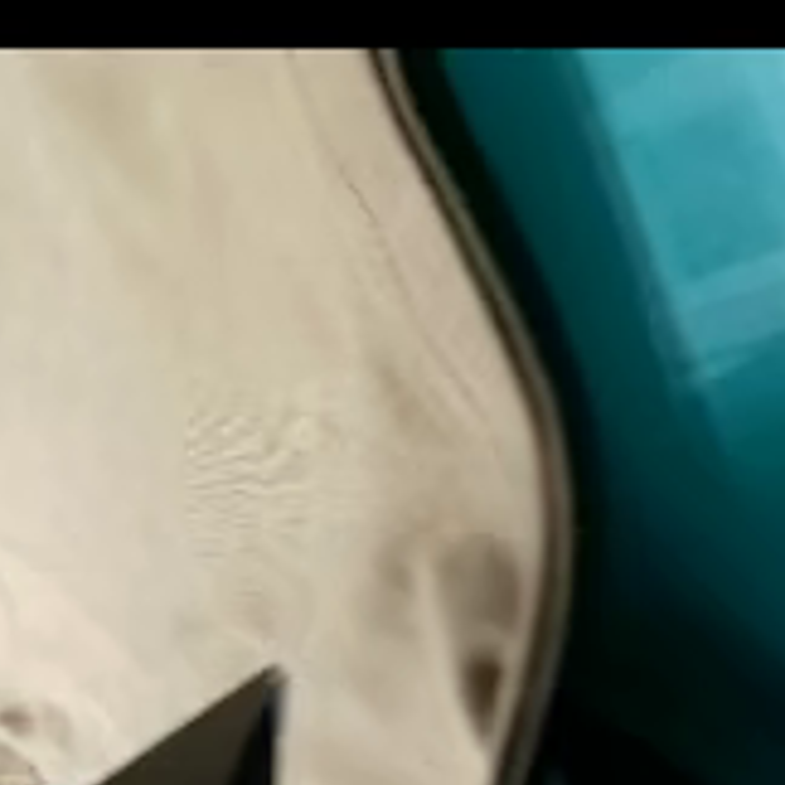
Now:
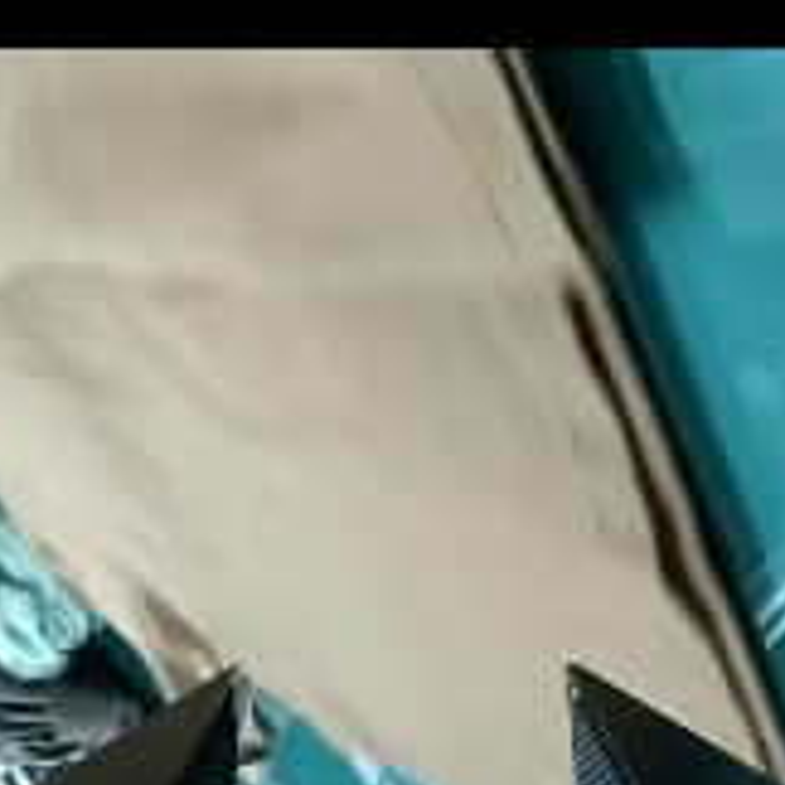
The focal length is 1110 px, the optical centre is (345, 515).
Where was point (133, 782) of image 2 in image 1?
on the gripper
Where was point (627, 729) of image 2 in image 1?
on the gripper
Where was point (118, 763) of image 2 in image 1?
on the gripper
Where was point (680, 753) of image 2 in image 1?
on the gripper
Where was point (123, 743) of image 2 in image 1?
on the gripper
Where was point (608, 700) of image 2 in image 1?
on the gripper
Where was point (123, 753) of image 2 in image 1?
on the gripper
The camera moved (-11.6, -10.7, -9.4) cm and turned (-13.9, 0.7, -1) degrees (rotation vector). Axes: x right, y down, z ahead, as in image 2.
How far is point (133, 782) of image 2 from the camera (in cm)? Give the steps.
Same point in image 1: it moves with the camera, so can't triangulate
Depth ≈ 14.8 cm
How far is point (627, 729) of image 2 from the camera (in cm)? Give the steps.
Same point in image 1: it moves with the camera, so can't triangulate
Depth ≈ 16.5 cm
